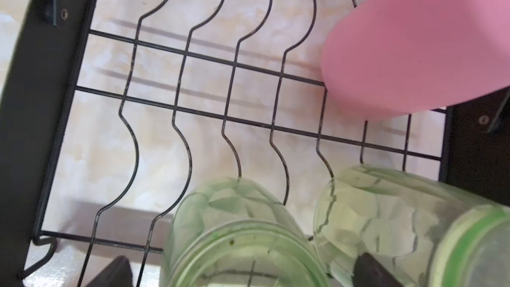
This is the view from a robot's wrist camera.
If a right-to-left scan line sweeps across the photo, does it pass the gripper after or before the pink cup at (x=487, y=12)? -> after
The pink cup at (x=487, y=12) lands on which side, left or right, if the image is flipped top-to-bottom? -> right
